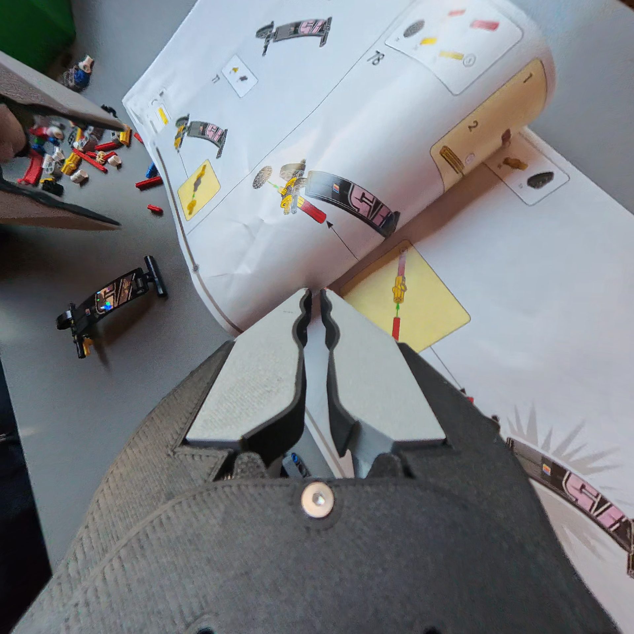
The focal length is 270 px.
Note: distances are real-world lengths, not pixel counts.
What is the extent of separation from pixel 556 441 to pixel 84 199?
43.0cm

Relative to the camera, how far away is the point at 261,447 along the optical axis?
66mm

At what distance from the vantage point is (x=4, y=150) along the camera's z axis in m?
0.193

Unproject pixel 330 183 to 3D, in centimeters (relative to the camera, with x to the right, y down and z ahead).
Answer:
(0.7, -6.6, 13.1)

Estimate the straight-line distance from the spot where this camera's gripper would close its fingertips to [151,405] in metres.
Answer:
0.182

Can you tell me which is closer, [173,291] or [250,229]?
[250,229]

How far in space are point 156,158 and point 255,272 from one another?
171 millimetres

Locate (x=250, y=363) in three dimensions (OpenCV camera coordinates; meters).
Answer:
(-0.021, 0.015, 0.086)

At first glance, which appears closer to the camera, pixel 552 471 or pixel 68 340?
pixel 552 471

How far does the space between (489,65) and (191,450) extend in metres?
0.169

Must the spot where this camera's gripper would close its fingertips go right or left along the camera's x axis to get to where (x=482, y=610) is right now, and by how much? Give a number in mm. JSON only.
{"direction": "right", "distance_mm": 24}

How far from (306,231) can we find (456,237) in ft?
0.268

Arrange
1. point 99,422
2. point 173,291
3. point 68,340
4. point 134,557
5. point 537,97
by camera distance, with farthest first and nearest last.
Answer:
point 68,340 → point 99,422 → point 173,291 → point 537,97 → point 134,557

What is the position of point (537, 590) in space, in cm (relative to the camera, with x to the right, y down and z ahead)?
(3.3, 4.1, 4.0)

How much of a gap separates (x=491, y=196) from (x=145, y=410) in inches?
11.54

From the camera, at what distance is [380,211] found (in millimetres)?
130

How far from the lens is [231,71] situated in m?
0.200

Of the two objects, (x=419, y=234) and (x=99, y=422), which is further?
(x=99, y=422)

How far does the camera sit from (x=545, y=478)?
0.125 m

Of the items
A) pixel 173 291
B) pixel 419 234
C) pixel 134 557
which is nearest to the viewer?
pixel 134 557

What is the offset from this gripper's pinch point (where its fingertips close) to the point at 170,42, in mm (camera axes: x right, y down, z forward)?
(-133, -237, 90)

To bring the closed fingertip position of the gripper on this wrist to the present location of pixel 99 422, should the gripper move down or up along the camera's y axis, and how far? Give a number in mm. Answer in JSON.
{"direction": "down", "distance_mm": 113}

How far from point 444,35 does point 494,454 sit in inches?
6.33

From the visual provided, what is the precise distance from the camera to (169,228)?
23.3 cm

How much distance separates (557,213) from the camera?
0.130 metres

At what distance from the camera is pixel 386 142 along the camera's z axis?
12.0cm

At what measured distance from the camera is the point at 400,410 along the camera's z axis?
7.2 cm
